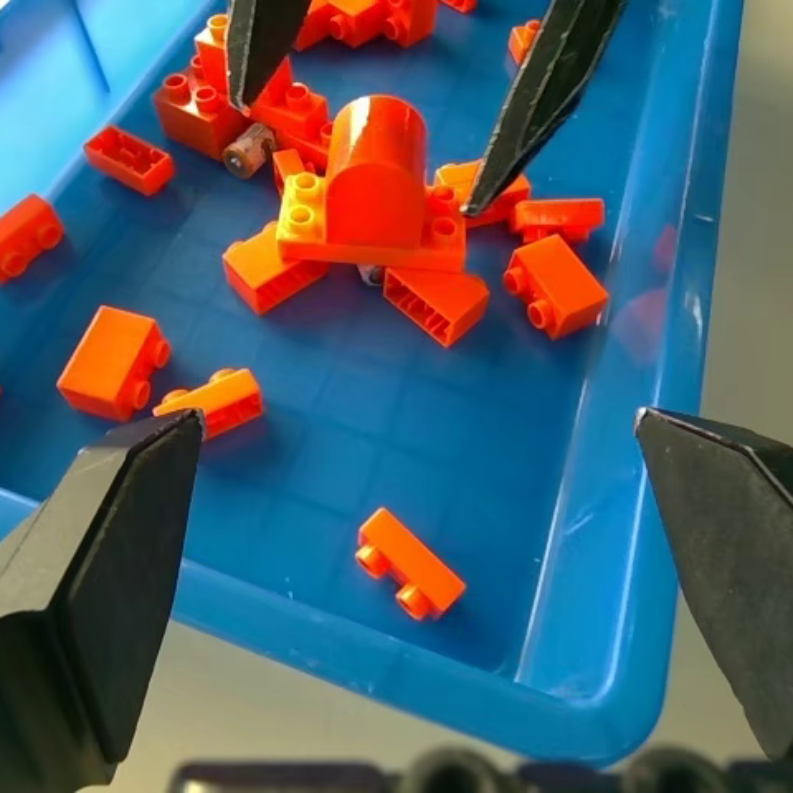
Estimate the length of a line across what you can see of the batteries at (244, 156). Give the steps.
Actual size ≈ 2.1 cm
Edge pixels: (230, 171), (271, 130)
Apparent size = √((271 − 230)² + (171 − 130)²) = 58 px
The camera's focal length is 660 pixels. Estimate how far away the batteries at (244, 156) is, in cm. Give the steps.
Depth = focal length × actual size / apparent size = 660 × 2.1 / 58 = 23.9 cm
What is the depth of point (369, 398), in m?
0.20
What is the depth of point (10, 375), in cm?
19.6
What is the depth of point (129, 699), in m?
0.07
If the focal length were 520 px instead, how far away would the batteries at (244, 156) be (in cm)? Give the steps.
Depth = focal length × actual size / apparent size = 520 × 2.1 / 58 = 18.8 cm
